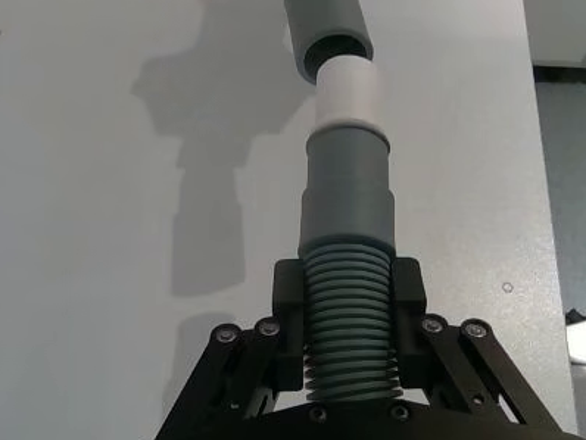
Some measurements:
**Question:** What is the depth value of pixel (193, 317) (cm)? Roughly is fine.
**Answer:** It's about 24 centimeters away.

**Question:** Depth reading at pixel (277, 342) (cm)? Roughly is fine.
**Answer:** I'd estimate 14 centimeters.

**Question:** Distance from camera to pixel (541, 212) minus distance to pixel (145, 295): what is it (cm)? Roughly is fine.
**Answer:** Pixel (541, 212) is 5 centimeters farther back.

